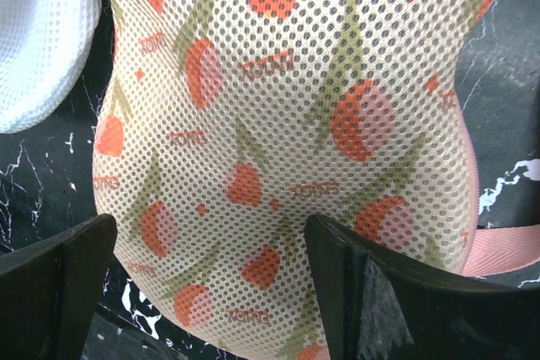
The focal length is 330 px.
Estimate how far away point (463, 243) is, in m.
0.113
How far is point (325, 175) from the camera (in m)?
0.123
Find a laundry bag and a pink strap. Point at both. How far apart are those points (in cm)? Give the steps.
Laundry bag: at (281, 119), depth ≈ 12.1 cm
Pink strap: at (508, 247), depth ≈ 13.5 cm
Difference across the image ≈ 11.0 cm
Depth difference = 13.5 − 12.1 = 1.4 cm
Straight-line distance = √(difference across the image² + depth difference²) = √(11.0² + 1.4²) = 11.1 cm
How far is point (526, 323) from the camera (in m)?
0.047
